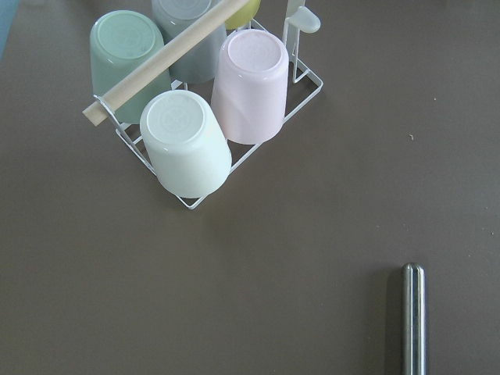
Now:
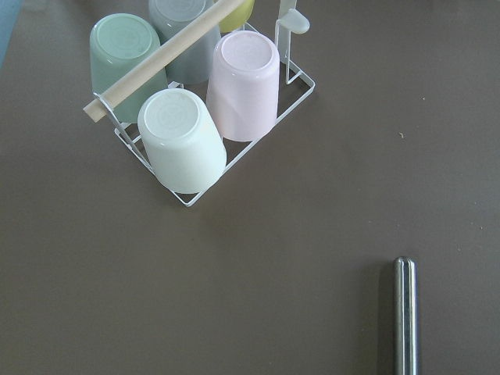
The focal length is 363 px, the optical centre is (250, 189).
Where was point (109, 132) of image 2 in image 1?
[110, 131]
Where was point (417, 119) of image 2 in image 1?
[428, 120]
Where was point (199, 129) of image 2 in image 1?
[204, 133]
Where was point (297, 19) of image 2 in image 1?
[307, 17]
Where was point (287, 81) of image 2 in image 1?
[295, 80]
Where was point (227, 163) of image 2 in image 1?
[232, 165]
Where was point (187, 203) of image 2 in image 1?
[190, 206]
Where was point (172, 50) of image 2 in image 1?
[176, 50]
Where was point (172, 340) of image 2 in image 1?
[174, 346]
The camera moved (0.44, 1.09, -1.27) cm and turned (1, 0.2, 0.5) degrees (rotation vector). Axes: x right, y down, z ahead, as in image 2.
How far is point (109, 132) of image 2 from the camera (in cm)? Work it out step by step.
In image 1: (110, 131)
Lens distortion: small
Without the rotation = (110, 131) rotated by (-1, -0.2, -0.5) degrees = (108, 139)
Shift in y = 139 − 132 = 7 px, too small to triangulate
Depth ≈ 45.7 cm
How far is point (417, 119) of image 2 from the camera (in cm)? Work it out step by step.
In image 1: (428, 120)
Lens distortion: small
Without the rotation = (428, 120) rotated by (-1, -0.2, -0.5) degrees = (425, 125)
Shift in x = 425 − 417 = 8 px, too small to triangulate
Depth ≈ 47.8 cm
